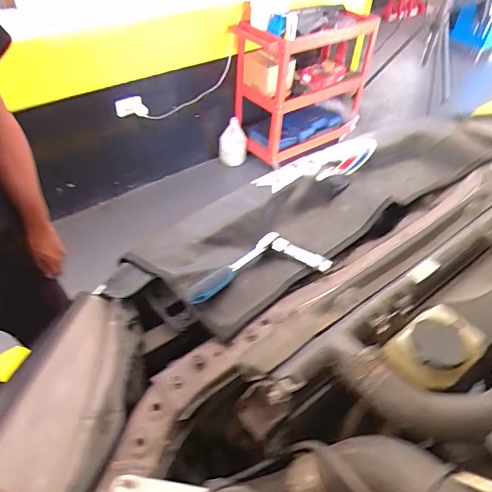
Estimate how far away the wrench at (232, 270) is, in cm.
59.0
